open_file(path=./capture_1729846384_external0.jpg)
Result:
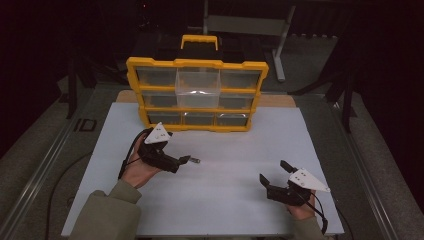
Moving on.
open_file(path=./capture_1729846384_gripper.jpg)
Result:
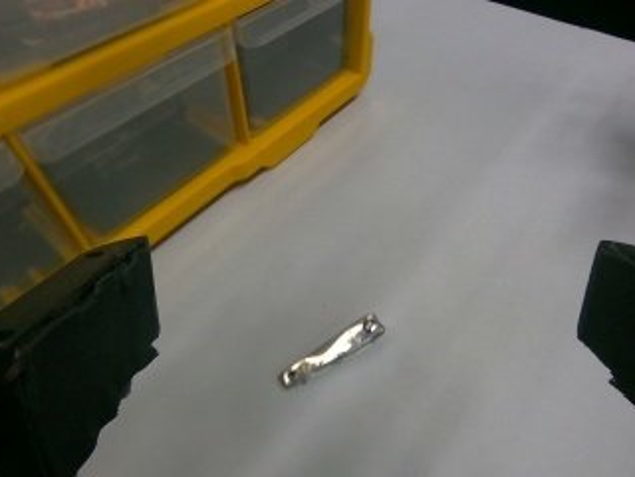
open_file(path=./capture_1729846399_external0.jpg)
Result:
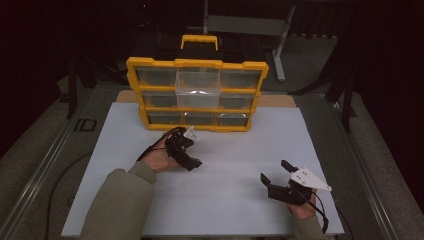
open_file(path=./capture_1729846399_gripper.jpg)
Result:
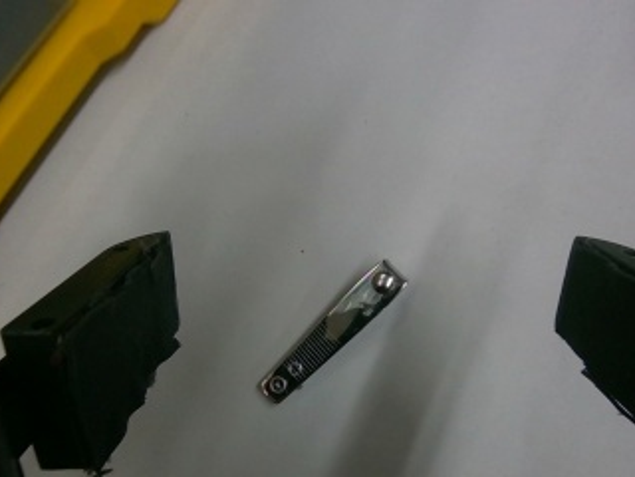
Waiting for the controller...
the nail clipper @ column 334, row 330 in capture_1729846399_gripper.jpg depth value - 0.137 m
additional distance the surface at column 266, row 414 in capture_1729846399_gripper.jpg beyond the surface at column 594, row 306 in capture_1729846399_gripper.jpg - 0.057 m
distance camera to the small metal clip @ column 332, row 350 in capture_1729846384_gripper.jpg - 0.225 m
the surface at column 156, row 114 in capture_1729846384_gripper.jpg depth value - 0.225 m
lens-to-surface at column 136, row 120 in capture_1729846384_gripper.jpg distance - 0.217 m
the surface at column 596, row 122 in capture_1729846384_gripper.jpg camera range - 0.349 m
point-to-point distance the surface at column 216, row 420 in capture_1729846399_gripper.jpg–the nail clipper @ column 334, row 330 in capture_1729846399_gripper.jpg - 0.047 m
